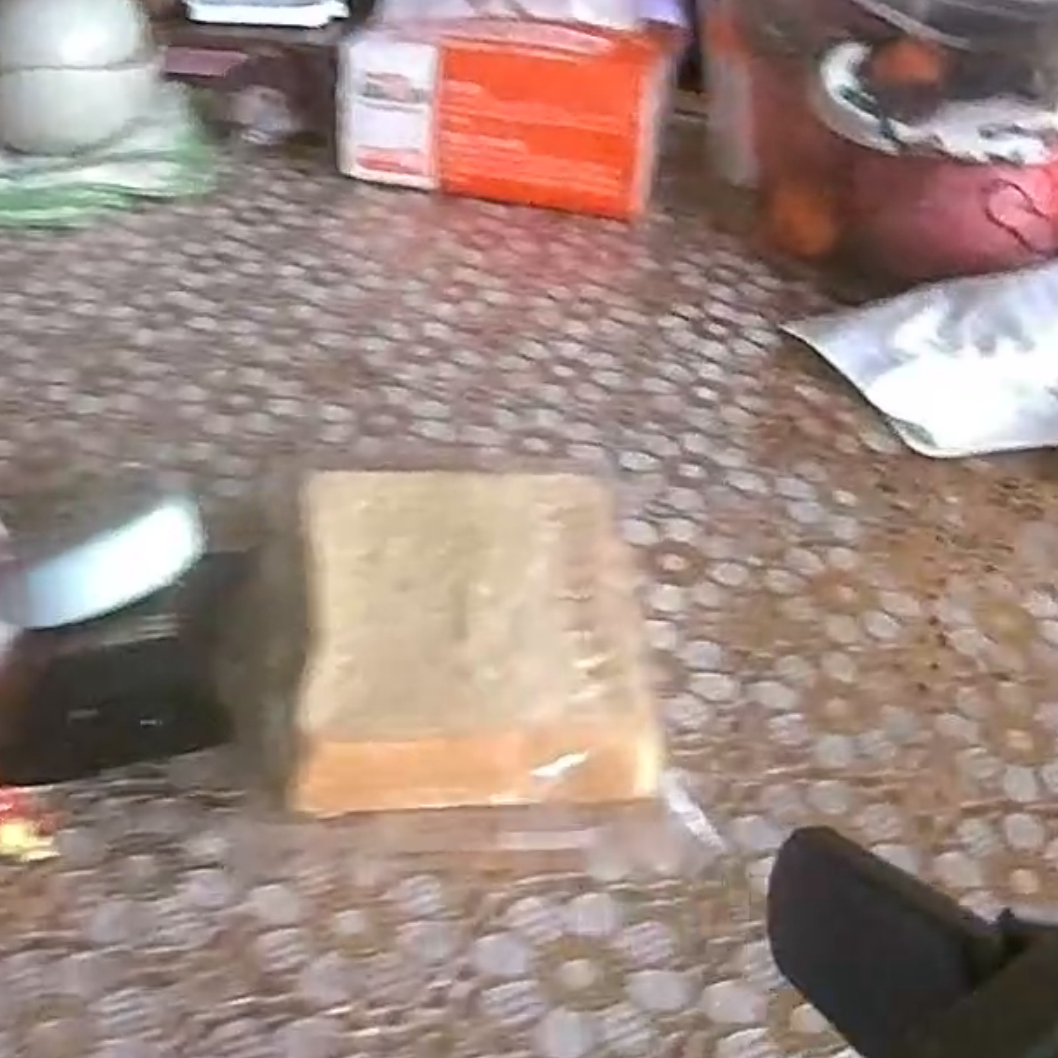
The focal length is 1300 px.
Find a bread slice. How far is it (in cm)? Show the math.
Position in the image: (472, 647)
Opposite edges: (309, 643), (642, 643)
Size in the image = 642 - 309 = 333 px
Actual size ≈ 7.7 cm
Distance from the camera = focal length * actual size / size in the image = 1300 * 7.7 / 333 = 30.1 cm
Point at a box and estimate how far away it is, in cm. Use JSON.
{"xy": [481, 106], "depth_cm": 50.7}
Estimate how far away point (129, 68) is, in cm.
55.0
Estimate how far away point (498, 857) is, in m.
0.27
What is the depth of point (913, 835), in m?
0.27
